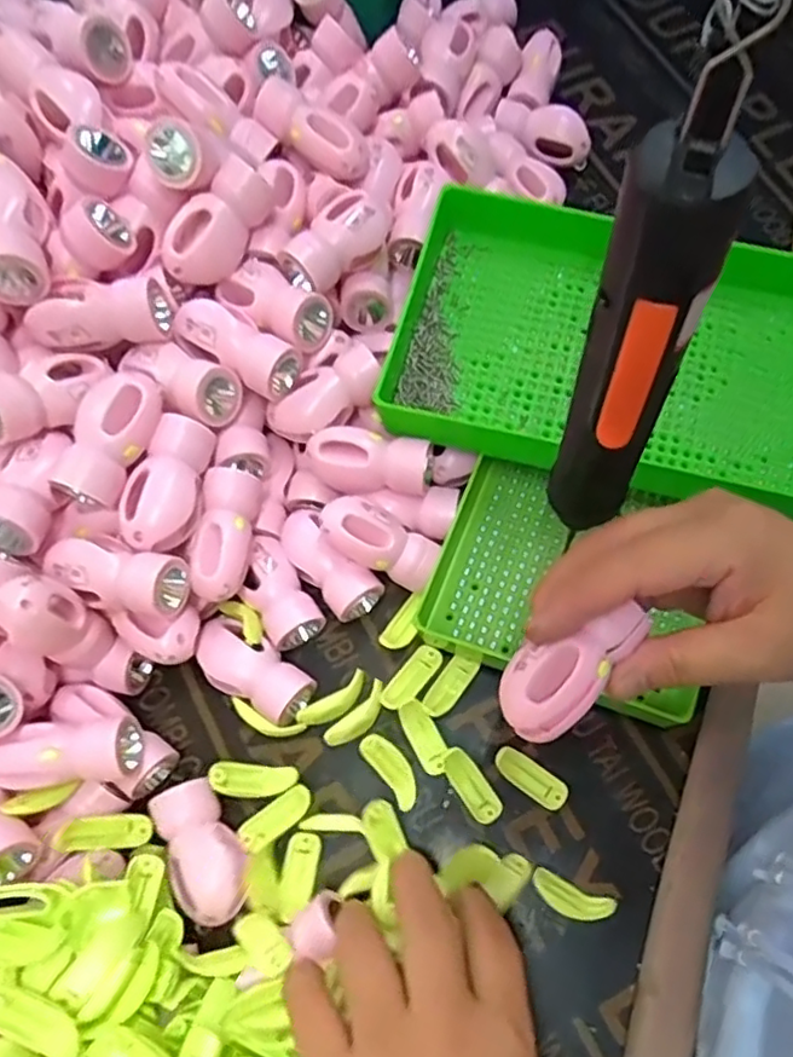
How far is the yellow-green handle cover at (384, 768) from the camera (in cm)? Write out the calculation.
Edge pixels: (366, 735), (415, 803)
Physical size ≈ 4.4 cm
Size in the image = √((415 - 366)² + (803 - 735)²) = 84 px
Focal length ≈ 720 px
Distance from the camera = focal length × physical size / size in the image = 720 × 4.4 / 84 = 37.7 cm
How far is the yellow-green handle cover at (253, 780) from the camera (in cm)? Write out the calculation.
Edge pixels: (207, 774), (297, 782)
Physical size ≈ 4.7 cm
Size in the image = √((297 - 207)² + (782 - 774)²) = 90 px
Distance from the camera = focal length × physical size / size in the image = 720 × 4.7 / 90 = 37.6 cm
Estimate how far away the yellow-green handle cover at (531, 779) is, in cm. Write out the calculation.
Edge pixels: (496, 753), (565, 803)
Physical size ≈ 4.5 cm
Size in the image = √((565 - 496)² + (803 - 753)²) = 85 px
Distance from the camera = focal length × physical size / size in the image = 720 × 4.5 / 85 = 38.1 cm
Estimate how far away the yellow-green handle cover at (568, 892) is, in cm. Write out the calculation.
Edge pixels: (531, 879), (613, 914)
Physical size ≈ 4.4 cm
Size in the image = √((613 - 531)² + (914 - 879)²) = 89 px
Distance from the camera = focal length × physical size / size in the image = 720 × 4.4 / 89 = 35.6 cm
